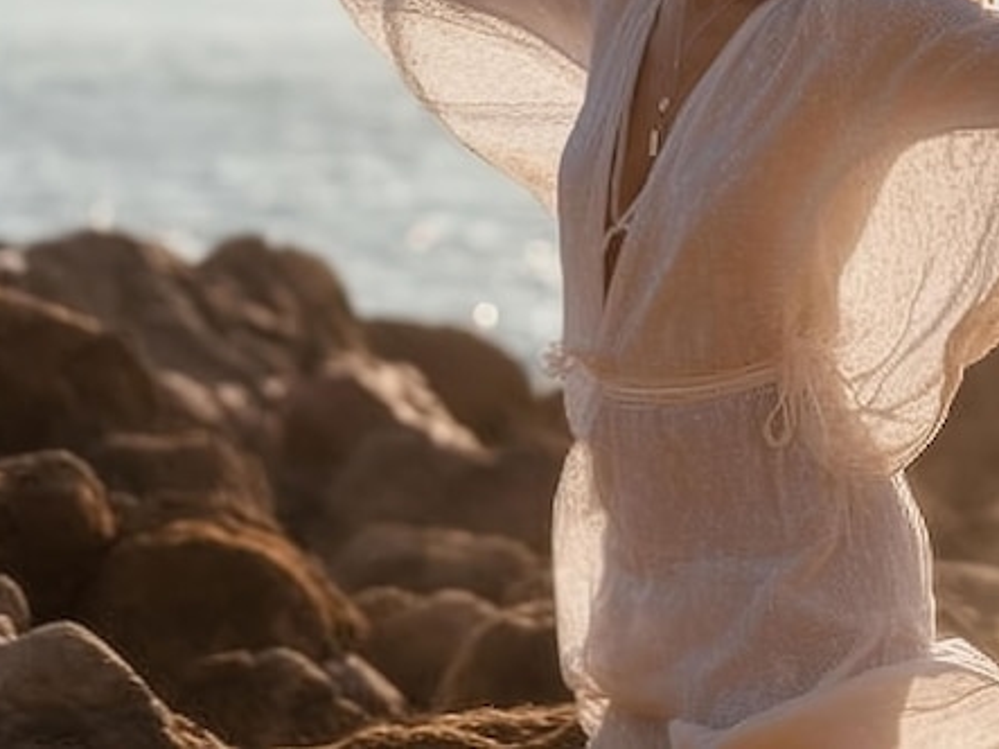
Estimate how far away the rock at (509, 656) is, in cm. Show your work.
Opposite edges: (433, 697), (569, 697)
Physical size ≈ 31.5 cm
Size in pixels = 569 - 433 = 136 px
Focal length ≈ 3750 px
Distance = focal length × physical size / size in pixels = 3750 × 31.5 / 136 = 868.6 cm
